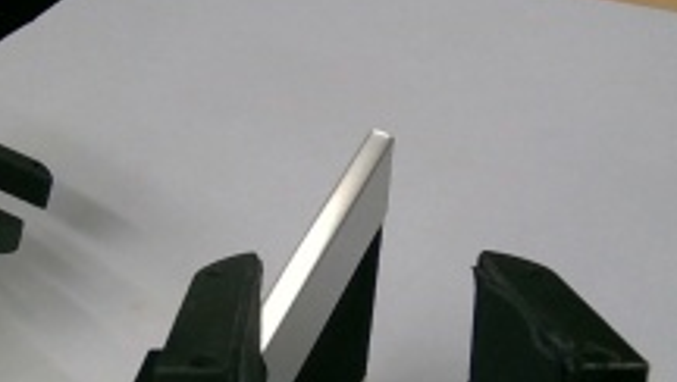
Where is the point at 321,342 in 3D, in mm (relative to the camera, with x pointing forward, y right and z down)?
(170, -4, 39)

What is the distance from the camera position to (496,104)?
40.6cm

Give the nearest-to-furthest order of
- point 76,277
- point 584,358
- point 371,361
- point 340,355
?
point 584,358
point 340,355
point 371,361
point 76,277

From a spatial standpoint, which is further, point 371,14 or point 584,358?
point 371,14

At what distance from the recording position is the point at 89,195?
0.423 m

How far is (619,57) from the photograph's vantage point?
0.415 m

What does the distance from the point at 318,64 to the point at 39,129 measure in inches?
8.07

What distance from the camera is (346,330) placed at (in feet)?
0.642

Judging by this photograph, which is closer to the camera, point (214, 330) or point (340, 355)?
point (214, 330)

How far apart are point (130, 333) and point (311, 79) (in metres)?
0.211

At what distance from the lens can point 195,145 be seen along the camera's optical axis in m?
0.437

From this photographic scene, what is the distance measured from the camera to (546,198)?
1.137 feet

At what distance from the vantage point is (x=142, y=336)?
334 millimetres

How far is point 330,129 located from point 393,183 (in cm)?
6.6

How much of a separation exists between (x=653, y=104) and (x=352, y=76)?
0.179 metres

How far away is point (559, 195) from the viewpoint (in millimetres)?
346

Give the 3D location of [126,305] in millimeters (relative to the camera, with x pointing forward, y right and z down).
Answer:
(351, -112, 60)

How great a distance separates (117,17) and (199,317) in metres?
0.546

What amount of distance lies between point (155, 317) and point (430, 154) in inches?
6.85

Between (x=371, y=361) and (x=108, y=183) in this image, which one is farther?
(x=108, y=183)

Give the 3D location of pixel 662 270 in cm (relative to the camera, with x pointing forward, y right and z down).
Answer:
(30.4, 14.3, 3.6)

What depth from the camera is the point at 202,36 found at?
0.530 meters

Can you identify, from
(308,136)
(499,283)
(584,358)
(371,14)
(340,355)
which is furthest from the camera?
(371,14)
